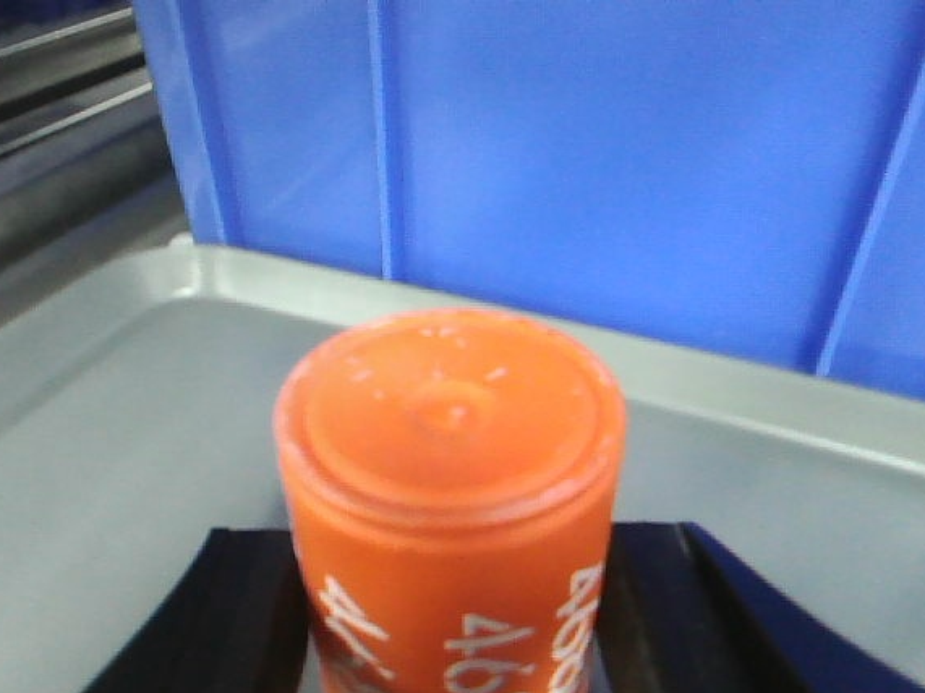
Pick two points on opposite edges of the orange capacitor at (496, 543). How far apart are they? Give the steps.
Physical span ≈ 3.6 cm
Opposite edges: (295, 543), (606, 543)
Apparent span = 606 − 295 = 311 px
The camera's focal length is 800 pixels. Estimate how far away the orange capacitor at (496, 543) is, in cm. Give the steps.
Distance = focal length × physical span ÷ apparent span = 800 × 3.6 ÷ 311 = 9.3 cm
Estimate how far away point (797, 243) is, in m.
0.22
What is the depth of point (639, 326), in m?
0.25
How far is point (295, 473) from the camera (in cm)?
8.8
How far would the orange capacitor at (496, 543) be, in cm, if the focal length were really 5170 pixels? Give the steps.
Distance = focal length × physical span ÷ apparent span = 5170 × 3.6 ÷ 311 = 59.8 cm
